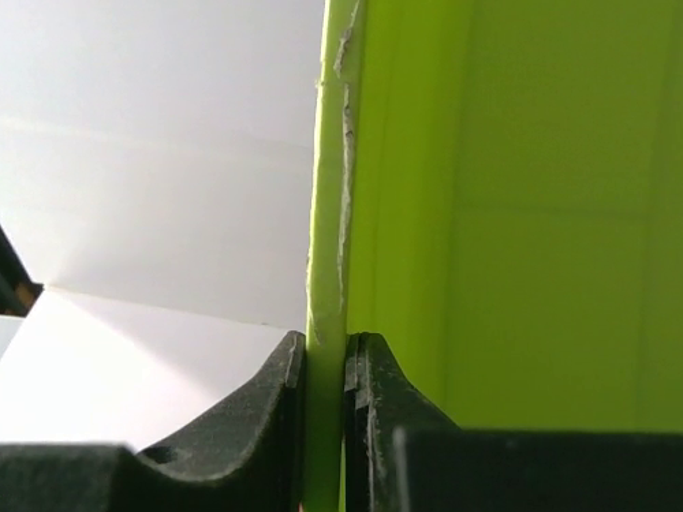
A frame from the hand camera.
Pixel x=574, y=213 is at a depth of 20 cm.
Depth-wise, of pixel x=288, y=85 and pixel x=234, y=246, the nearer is pixel x=288, y=85.
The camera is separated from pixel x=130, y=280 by 106 cm.
